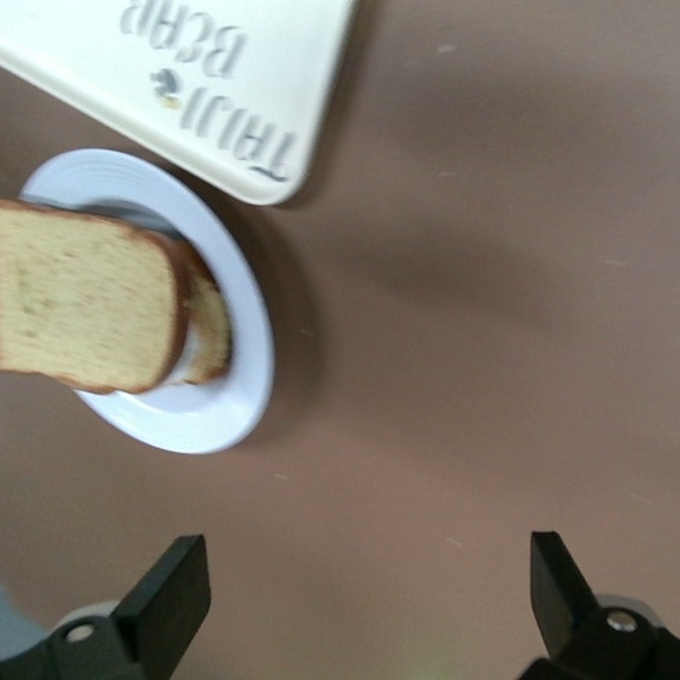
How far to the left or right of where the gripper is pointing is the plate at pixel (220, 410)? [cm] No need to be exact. 12 centimeters to the left or so.
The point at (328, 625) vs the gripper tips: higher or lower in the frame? The point at (328, 625) is lower in the frame.
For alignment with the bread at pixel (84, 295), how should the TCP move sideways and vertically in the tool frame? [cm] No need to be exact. 19 centimeters to the left and 7 centimeters up to line up with the bread at pixel (84, 295).
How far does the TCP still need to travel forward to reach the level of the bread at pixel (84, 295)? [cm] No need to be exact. It's 18 centimeters.
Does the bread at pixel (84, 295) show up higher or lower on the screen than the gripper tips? In the photo, the bread at pixel (84, 295) appears higher than the gripper tips.
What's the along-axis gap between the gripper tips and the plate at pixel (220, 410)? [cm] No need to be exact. 22 centimeters from the fingertips.
